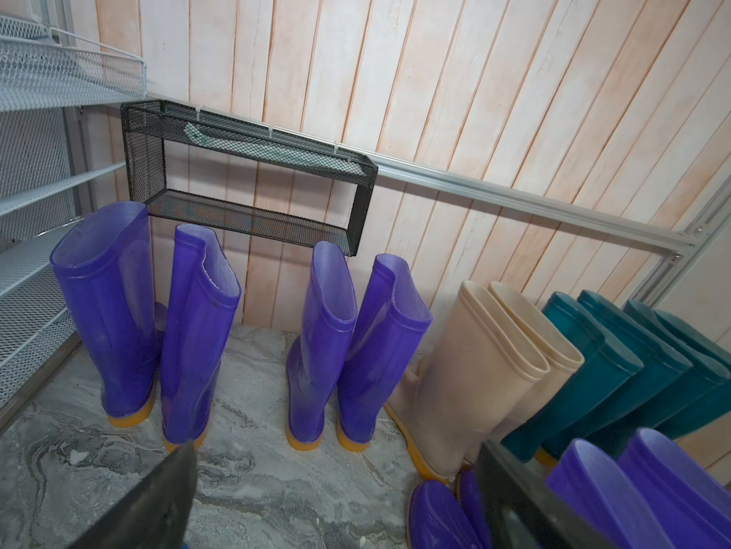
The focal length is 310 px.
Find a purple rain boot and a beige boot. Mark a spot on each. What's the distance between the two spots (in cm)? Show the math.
Purple rain boot: at (394, 319), depth ~ 35.1 cm
Beige boot: at (486, 364), depth ~ 37.0 cm
Difference in the image plane ~ 12.6 cm
Depth difference = 37.0 - 35.1 = 1.9 cm
Total distance = sqrt(difference in the image plane**2 + depth difference**2) = sqrt(12.6**2 + 1.9**2) = 12.7 cm
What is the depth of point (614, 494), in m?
0.21
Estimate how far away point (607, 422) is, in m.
0.47
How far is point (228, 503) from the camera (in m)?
0.39
